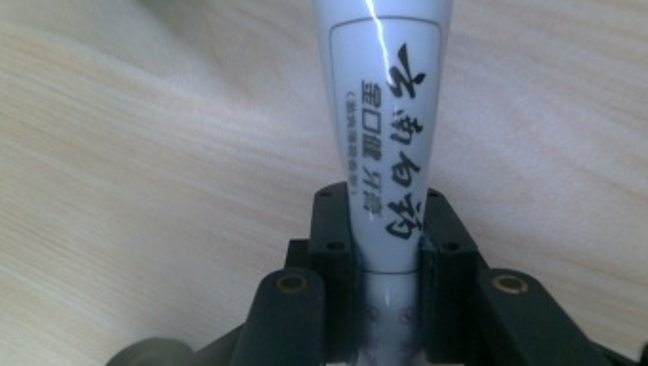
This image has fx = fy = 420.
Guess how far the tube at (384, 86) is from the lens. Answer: 66 mm
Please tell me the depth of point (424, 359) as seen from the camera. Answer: 86 mm
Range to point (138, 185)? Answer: 148 mm
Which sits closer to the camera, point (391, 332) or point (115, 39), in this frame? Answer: point (391, 332)
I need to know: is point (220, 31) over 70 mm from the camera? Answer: yes
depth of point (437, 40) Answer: 67 mm
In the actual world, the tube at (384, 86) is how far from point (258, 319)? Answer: 41 mm
